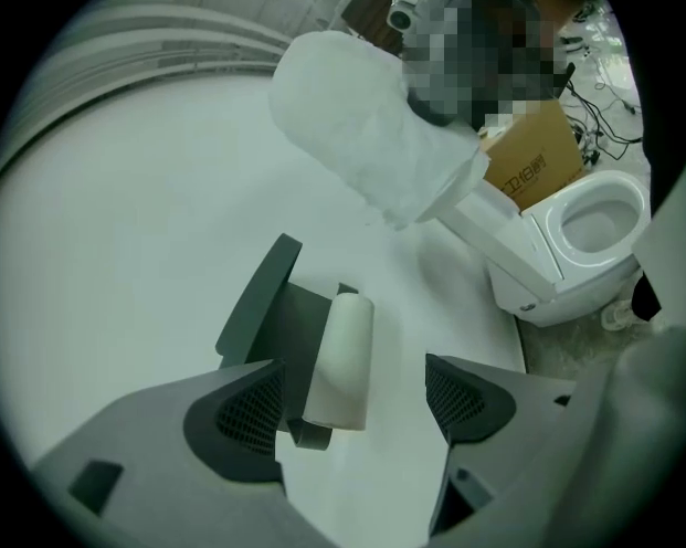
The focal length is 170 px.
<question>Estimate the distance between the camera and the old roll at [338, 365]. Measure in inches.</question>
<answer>about 4.5 in</answer>
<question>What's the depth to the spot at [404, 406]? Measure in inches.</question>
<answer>about 8.0 in</answer>
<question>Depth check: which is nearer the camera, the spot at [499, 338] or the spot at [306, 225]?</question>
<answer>the spot at [306, 225]</answer>
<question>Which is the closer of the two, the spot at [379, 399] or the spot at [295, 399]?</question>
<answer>the spot at [295, 399]</answer>
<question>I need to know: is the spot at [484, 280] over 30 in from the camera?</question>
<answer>nope</answer>
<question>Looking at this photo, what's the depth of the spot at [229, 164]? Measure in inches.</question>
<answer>about 11.0 in</answer>
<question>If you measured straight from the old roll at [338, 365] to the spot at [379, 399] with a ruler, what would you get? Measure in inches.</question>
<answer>about 5.7 in</answer>
